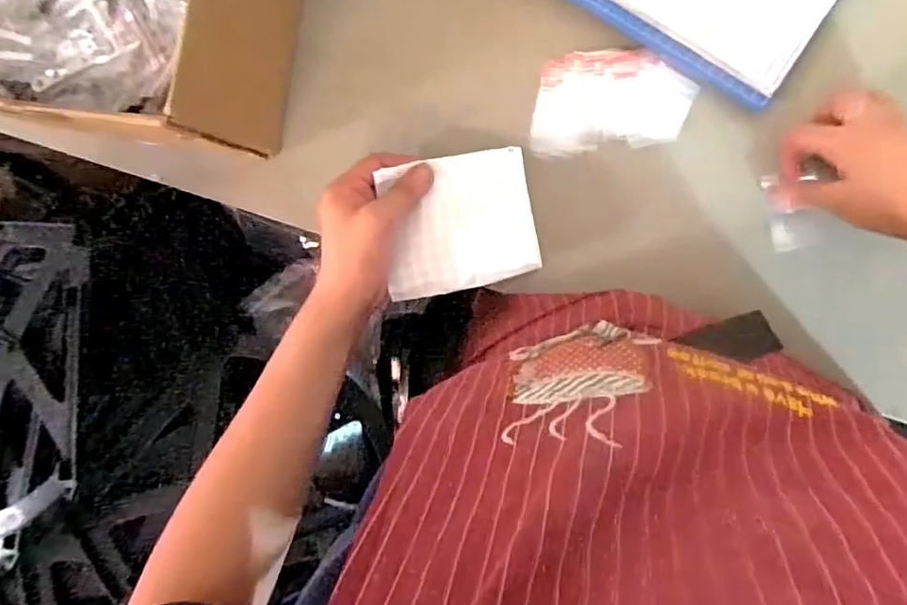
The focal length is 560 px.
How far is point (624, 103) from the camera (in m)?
0.460
